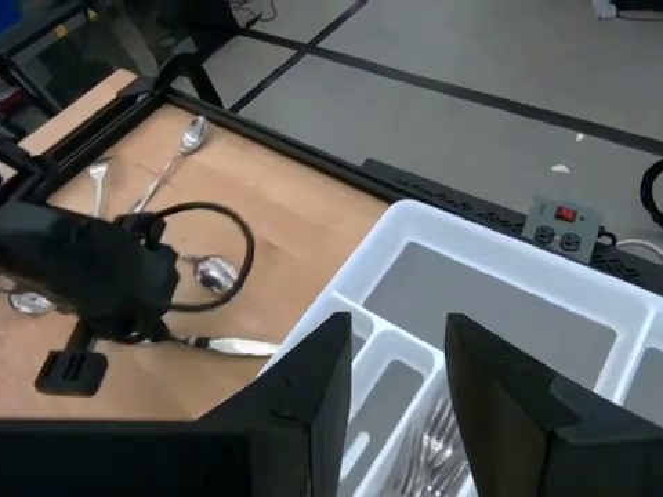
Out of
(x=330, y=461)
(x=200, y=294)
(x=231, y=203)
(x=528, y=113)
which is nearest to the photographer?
(x=330, y=461)

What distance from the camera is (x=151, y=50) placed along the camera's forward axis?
2.50 m

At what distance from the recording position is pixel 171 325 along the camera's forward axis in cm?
49.3

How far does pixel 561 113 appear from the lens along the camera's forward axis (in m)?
1.67

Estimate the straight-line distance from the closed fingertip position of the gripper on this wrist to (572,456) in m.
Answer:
0.06

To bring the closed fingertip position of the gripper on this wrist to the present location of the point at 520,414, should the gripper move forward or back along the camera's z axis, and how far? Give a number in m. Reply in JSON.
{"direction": "back", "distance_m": 0.043}

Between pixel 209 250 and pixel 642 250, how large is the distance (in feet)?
4.26

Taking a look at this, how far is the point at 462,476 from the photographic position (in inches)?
13.18

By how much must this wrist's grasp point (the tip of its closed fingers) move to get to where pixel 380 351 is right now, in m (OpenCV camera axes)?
(0.026, 0.071, 0.280)

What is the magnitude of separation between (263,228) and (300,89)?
179.3 centimetres

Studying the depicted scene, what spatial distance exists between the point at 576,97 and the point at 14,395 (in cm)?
192.9

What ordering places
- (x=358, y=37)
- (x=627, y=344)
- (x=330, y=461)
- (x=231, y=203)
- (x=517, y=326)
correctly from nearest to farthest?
(x=330, y=461), (x=627, y=344), (x=517, y=326), (x=231, y=203), (x=358, y=37)

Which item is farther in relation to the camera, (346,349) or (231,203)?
(231,203)

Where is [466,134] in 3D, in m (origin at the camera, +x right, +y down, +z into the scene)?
(0.530, -0.447, 1.732)

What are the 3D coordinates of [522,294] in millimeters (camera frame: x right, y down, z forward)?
(176, 43, 402)

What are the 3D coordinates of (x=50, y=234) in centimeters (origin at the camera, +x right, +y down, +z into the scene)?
(-18.1, -0.9, 29.8)

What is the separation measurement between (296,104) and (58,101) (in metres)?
1.05

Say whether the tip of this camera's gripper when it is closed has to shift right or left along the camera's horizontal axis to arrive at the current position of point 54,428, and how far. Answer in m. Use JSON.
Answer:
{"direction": "left", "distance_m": 0.039}

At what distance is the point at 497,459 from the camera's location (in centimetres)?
7.3

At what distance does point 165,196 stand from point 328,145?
132.7 cm

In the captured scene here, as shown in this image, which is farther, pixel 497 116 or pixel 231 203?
pixel 497 116

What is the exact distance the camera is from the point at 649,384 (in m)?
0.33

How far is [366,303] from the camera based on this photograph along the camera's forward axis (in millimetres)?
437

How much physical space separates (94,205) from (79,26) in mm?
1959

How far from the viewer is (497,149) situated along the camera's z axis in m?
1.64

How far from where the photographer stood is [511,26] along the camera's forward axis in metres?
2.06

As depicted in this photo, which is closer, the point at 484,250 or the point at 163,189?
the point at 484,250
